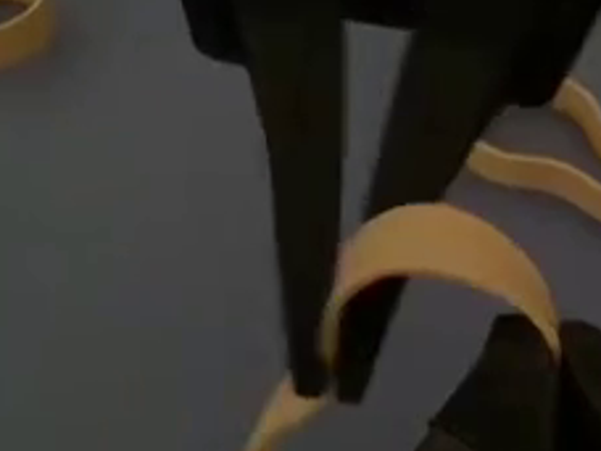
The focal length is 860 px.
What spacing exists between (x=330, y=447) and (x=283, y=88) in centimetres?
13.7

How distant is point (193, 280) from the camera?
0.932ft

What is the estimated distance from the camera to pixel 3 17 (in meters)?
0.365

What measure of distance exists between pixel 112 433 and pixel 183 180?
0.092m

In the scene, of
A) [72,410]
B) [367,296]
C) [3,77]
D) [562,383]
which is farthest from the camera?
[3,77]

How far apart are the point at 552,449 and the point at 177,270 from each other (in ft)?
0.735

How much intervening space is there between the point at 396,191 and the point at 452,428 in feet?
0.215

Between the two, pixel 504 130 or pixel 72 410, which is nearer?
pixel 72 410

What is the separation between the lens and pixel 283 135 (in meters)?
0.138

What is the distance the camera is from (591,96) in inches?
12.40

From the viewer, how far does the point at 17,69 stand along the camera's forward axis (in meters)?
0.349

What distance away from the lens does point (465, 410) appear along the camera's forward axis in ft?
0.257

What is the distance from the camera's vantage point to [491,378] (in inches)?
3.37

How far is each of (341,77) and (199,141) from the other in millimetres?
187

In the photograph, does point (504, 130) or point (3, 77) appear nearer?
point (504, 130)

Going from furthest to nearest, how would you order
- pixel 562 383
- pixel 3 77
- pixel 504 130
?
1. pixel 3 77
2. pixel 504 130
3. pixel 562 383

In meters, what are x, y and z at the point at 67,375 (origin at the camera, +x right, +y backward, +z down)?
(-0.066, -0.268, 0.044)

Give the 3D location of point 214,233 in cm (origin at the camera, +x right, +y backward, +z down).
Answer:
(-2.6, -29.4, 0.3)

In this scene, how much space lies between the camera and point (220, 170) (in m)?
0.310

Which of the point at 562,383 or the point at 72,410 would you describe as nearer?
the point at 562,383

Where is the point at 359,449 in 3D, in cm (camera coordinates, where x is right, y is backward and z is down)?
(1.7, -24.4, 6.3)

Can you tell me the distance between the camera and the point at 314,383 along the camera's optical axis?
13.2 cm

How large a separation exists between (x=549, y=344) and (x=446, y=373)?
16.4 centimetres
